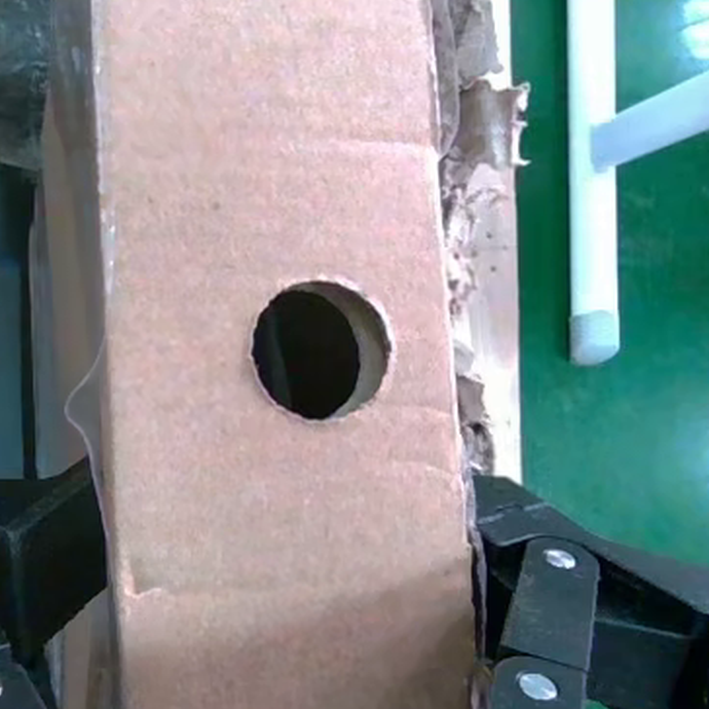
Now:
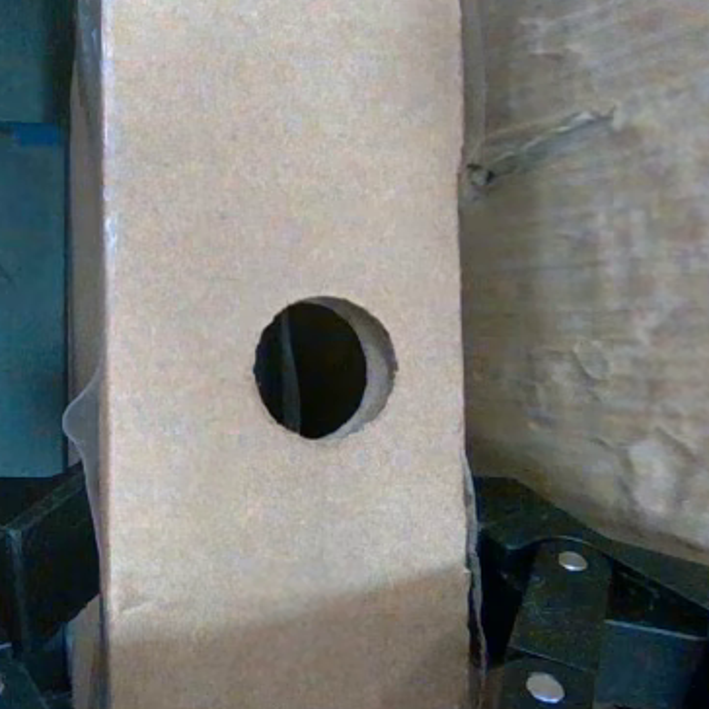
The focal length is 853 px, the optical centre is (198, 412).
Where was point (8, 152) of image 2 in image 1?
out of view
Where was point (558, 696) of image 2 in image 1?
on the gripper
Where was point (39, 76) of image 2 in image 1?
out of view
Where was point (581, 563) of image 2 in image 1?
on the gripper
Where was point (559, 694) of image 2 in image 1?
on the gripper
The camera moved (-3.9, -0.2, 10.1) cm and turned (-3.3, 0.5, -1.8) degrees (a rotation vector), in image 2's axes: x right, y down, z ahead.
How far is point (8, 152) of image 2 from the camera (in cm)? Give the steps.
Match in image 1: out of view, so can't triangulate
Depth ≈ 26.3 cm
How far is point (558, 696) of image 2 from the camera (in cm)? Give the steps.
Match in image 1: it moves with the camera, so can't triangulate
Depth ≈ 8.7 cm
